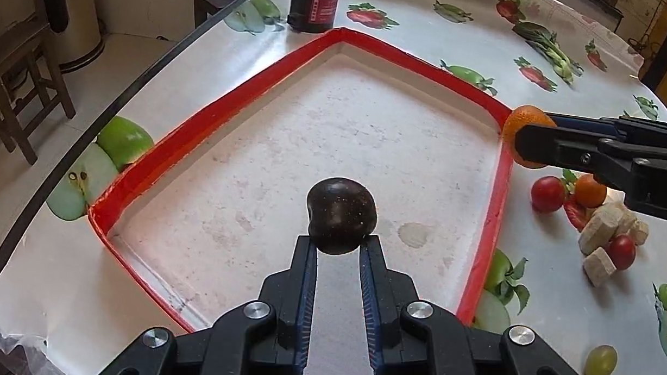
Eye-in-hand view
To fit around the dark fruit at (342, 211), the fingers should spread 2.4 cm.
Of the red tomato at (547, 191) and the dark fruit at (342, 211), the shallower in depth is the dark fruit.
The straight-line distance between the dark fruit at (342, 211) and the red tomato at (547, 191) is 21.7 cm.
